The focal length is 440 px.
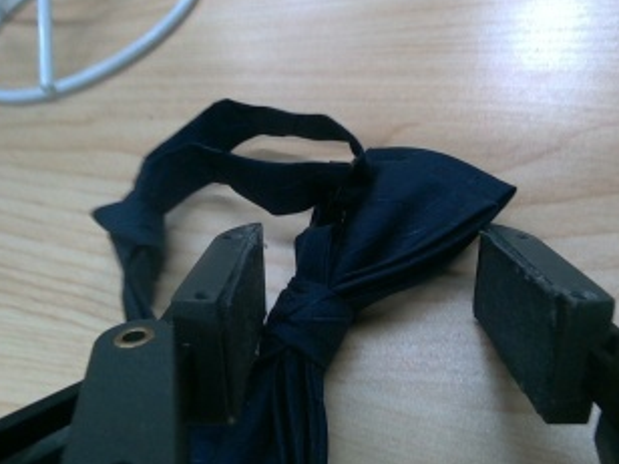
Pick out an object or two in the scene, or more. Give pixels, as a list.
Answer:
- dark bow tie (415, 205)

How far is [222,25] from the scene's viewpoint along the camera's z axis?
206 millimetres

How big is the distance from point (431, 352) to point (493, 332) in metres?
0.016

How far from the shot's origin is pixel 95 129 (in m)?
0.190

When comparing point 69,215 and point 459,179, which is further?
point 69,215

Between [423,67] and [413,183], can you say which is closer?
[413,183]

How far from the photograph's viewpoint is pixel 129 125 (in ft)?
0.606

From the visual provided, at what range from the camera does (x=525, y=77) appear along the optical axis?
141 mm

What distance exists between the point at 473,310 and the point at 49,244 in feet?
0.477

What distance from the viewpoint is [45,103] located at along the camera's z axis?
0.211 metres

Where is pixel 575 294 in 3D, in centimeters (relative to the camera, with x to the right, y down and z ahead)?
(4.0, 0.9, 6.3)

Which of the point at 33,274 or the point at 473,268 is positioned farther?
the point at 33,274

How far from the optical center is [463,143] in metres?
0.134

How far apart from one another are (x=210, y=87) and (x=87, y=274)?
8.8cm

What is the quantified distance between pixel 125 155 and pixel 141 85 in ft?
0.138

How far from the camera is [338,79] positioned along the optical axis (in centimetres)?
16.5

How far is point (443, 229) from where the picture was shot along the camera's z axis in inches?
3.75

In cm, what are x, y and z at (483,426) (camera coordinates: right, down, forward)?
(3.9, 4.3, 9.4)
